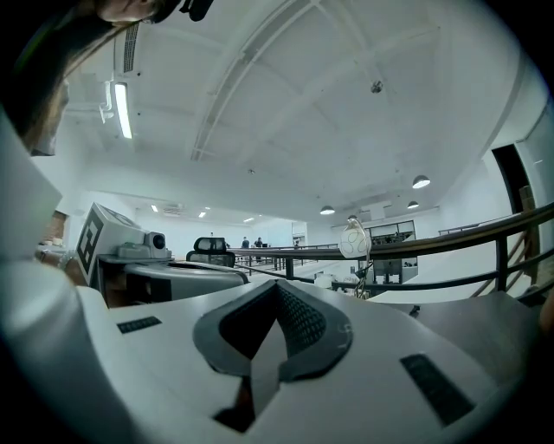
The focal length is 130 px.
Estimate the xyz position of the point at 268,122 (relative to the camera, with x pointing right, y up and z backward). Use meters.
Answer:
(-0.215, 2.010, -2.421)

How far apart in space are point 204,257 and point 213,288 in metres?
1.345

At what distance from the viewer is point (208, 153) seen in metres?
2.897

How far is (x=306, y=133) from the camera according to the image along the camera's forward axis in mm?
2655

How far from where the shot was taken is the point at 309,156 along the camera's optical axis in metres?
3.333

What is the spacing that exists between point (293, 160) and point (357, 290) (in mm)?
3650

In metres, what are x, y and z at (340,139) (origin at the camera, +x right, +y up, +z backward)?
(1.478, 1.877, -2.697)

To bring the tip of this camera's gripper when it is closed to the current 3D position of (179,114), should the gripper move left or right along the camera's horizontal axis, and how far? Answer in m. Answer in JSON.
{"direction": "left", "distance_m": 1.947}

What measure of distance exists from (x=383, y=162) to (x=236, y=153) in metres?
4.210

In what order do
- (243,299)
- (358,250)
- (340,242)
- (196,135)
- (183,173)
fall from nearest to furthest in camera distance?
(243,299), (358,250), (340,242), (196,135), (183,173)

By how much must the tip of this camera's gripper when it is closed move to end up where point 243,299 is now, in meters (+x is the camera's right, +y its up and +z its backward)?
(-0.015, 0.002, 0.034)

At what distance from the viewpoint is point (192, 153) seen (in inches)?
110.58

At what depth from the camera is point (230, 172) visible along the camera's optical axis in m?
3.643

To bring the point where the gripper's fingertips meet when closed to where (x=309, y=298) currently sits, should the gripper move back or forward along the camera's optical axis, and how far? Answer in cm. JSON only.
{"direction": "back", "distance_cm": 3.2}

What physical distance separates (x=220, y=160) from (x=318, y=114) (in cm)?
270.0

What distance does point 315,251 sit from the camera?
0.884 metres

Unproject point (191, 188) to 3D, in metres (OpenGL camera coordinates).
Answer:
(-2.557, 0.848, -3.384)

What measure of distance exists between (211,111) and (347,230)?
2939mm

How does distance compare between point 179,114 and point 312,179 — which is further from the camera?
point 312,179

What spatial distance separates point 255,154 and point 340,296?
12.298 ft

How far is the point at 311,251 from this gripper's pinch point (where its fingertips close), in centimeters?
85.9

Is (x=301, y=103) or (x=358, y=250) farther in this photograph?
(x=301, y=103)

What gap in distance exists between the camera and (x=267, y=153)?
3.271 m

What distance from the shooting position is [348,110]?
1999 millimetres

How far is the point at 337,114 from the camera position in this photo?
213.7 cm

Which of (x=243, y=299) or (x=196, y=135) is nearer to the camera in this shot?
(x=243, y=299)

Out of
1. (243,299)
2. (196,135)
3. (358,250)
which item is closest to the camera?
(243,299)
